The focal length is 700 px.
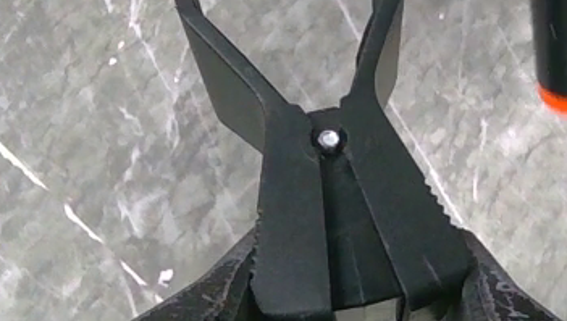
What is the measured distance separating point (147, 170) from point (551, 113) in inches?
8.33

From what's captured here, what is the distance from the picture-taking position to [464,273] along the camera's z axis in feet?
0.361

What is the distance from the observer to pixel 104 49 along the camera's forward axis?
0.391 m

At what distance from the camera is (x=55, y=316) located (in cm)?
34.1

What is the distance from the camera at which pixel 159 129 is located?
371 millimetres

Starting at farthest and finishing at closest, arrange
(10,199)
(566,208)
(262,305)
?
(10,199) → (566,208) → (262,305)

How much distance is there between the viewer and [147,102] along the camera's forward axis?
0.378 metres

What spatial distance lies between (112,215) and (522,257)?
0.662 ft

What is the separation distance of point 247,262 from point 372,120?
33 mm

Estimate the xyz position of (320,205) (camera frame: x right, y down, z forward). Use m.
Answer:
(0.007, 0.008, 0.118)

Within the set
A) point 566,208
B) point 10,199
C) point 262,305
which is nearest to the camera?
point 262,305

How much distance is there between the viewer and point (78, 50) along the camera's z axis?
1.286 feet

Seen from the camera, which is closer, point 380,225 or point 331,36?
point 380,225

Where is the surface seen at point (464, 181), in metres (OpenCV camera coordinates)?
(0.093, 0.011, 0.348)

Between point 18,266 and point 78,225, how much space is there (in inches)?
1.26

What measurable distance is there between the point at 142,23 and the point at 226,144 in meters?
0.087

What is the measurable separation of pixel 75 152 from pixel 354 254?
280 mm

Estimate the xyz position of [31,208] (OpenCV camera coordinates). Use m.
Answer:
(-0.119, 0.023, 0.361)

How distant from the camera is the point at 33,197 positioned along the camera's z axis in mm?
363

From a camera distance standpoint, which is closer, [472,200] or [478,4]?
[472,200]

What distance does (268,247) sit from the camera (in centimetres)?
11.7

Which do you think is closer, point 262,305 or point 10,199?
point 262,305

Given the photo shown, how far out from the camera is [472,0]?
386 mm
